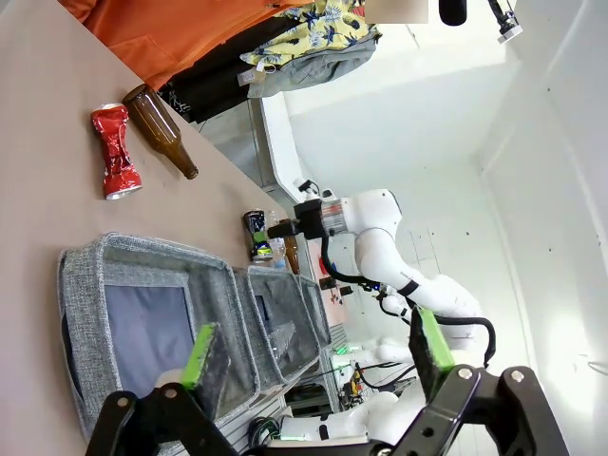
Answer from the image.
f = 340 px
the point at (484, 53) vs the point at (489, 213) farther	The point at (489, 213)
more remote of the point at (265, 299) and the point at (505, 239)	The point at (505, 239)
far object the point at (482, 191) vs the point at (102, 237)	The point at (482, 191)
viewer distance to the point at (503, 354)	2.64 m
est. distance the point at (484, 53) to the point at (505, 239)	1.74 m
d(the point at (482, 191), the point at (265, 299))	3.06 m
